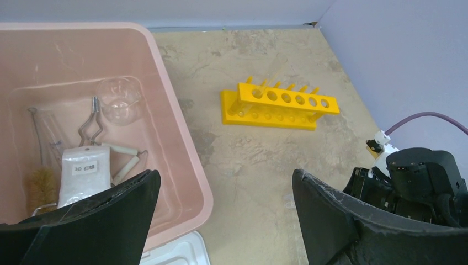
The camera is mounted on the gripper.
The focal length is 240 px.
Q1. Swinging the camera right or left would put the small packet located at (83, 176) closer to the centre of view. Which is it?
A1. Left

Q2. If this photo were flipped top to bottom, which half would the small packet located at (83, 176) appear in, right or left?
A2. Left

